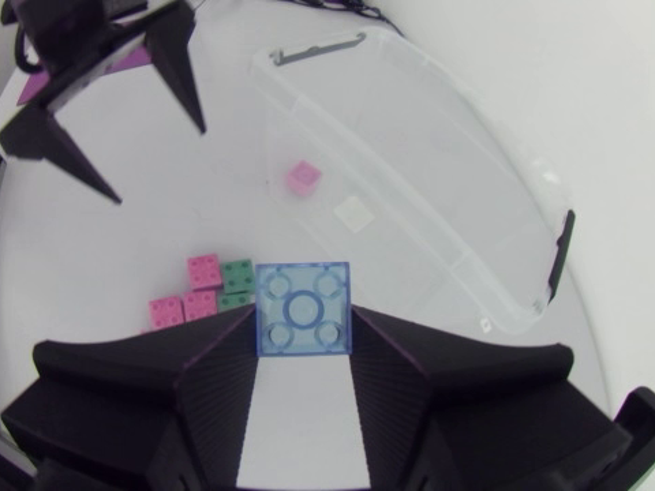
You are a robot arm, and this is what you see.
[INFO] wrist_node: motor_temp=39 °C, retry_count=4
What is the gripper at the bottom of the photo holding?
A translucent blue toy brick
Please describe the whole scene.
A dark gripper holds a translucent blue toy brick above a pale surface, with pink and green bricks grouped nearby. Farther up is a clear plastic container with dark clips at its ends, and a pink brick and a whitish piece can be seen near its side. Another dark gripper reaches in from the upper left.
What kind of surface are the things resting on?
A plain, pale, smooth surface
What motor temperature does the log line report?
39 °C
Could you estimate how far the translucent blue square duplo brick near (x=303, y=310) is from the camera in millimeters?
96
